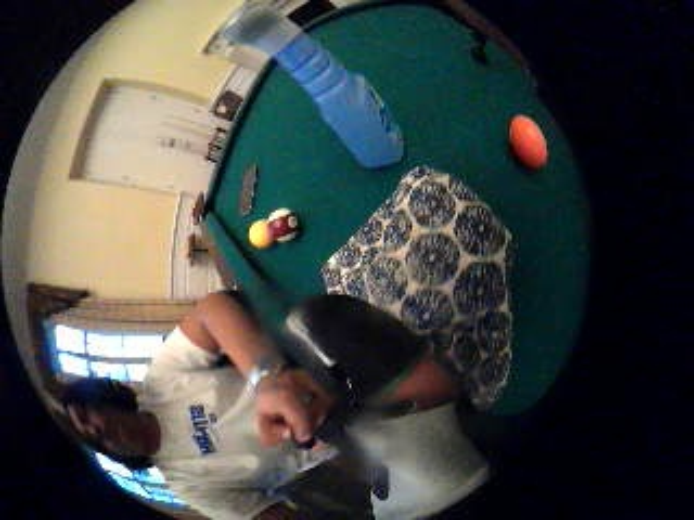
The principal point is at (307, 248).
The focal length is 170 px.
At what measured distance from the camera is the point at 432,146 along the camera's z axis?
155 mm

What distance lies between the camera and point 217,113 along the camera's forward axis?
161.3 centimetres

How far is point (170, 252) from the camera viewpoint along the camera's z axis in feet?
6.156

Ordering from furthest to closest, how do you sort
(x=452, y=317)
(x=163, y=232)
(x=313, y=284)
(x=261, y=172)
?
(x=163, y=232) > (x=261, y=172) > (x=313, y=284) > (x=452, y=317)

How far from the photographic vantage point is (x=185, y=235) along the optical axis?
6.560ft

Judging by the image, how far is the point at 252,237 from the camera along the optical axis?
327 mm

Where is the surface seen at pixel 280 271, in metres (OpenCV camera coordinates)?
(-0.053, 0.046, 0.327)

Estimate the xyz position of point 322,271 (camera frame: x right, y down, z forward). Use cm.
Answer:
(2.1, 3.4, 24.5)

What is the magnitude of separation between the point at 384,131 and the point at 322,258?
0.194 m

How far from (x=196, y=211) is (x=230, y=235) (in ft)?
5.890

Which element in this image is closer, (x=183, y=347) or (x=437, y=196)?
(x=437, y=196)

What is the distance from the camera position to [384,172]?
202 mm

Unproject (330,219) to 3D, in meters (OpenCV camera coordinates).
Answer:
(0.036, -0.045, 0.257)

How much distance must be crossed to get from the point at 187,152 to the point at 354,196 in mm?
2755

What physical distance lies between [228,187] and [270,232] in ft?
1.569

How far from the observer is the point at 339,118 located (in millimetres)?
146

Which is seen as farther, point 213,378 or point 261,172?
point 261,172

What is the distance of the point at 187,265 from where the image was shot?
200.7 cm

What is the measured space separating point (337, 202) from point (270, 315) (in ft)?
0.736

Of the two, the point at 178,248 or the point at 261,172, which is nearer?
the point at 261,172

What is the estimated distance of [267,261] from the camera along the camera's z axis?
0.362 metres

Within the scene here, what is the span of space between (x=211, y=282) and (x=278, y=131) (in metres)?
2.379

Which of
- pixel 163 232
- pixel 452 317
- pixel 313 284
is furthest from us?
pixel 163 232
